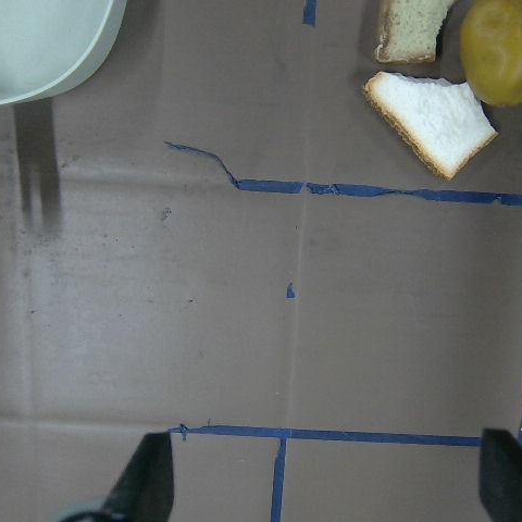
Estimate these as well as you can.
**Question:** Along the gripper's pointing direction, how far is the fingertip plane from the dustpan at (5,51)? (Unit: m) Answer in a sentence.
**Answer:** Moving straight along its axis, the tool tip reaches the level of the dustpan at (5,51) after 0.287 metres.

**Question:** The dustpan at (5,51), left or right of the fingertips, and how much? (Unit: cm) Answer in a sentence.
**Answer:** Compared with the fingertips, the dustpan at (5,51) sits off to the side by 25.0 centimetres left.

